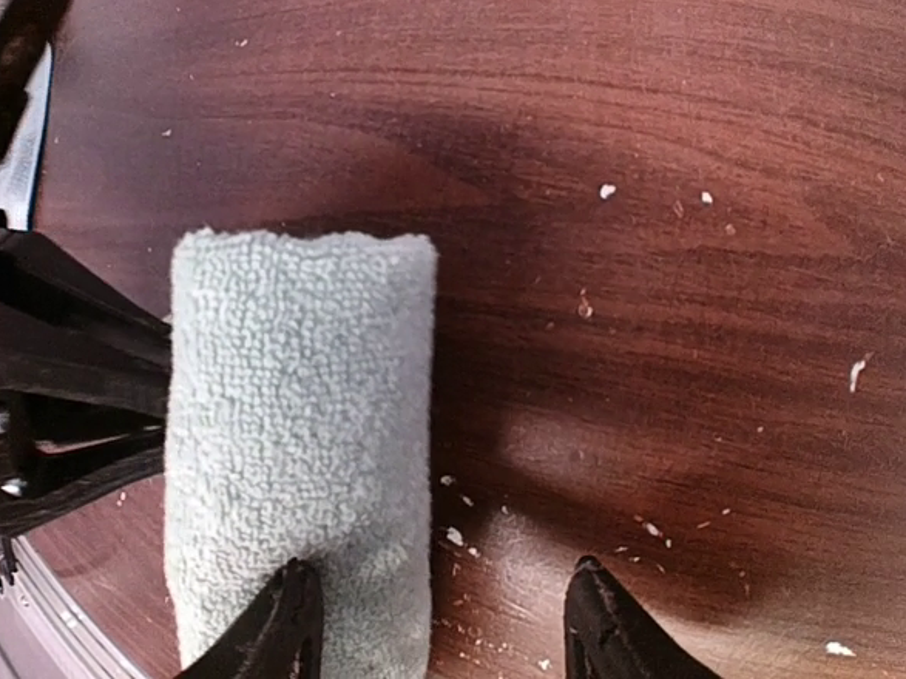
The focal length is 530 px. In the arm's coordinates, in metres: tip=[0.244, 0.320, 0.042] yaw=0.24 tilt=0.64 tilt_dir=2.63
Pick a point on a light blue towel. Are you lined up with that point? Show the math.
Light blue towel: at (295, 459)
Going straight down, the gripper lands at: (501, 528)
Offset right in the picture ~ -0.015 m
Offset up in the picture ~ 0.030 m
Picture right, in the arm's axes = (cos(yaw), sin(yaw)) = (cos(0.24), sin(0.24)) = (0.971, 0.238)
Picture up, in the arm's axes = (-sin(yaw), cos(yaw)) = (-0.238, 0.971)
Move = offset right * picture right + offset up * picture up = -0.015 * (0.971, 0.238) + 0.030 * (-0.238, 0.971) = (-0.022, 0.026) m
Target = tip + move = (0.244, 0.320) + (-0.022, 0.026) = (0.222, 0.346) m
Length of the move = sqrt((-0.022)**2 + 0.026**2) = 0.034 m
Lined up (within 0.02 m)? 0.034 >= 0.02, so no
